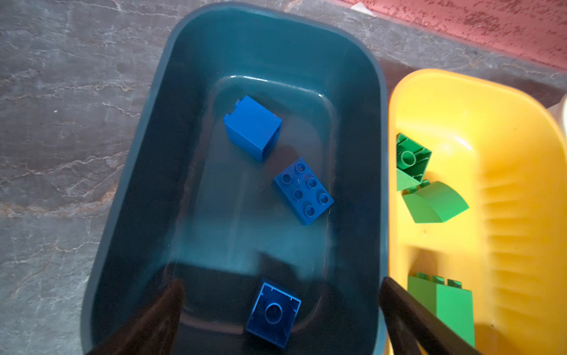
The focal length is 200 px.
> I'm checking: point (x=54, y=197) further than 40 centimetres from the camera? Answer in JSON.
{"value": false}
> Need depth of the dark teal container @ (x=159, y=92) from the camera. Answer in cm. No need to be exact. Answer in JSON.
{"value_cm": 13}
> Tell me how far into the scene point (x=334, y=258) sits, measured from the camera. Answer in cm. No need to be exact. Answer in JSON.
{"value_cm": 18}
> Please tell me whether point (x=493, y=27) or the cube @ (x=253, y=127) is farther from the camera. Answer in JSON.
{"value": "point (x=493, y=27)"}
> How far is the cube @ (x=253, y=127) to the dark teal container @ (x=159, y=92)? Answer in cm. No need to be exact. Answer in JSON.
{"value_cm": 7}
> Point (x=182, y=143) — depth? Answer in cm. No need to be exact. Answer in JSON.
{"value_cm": 17}
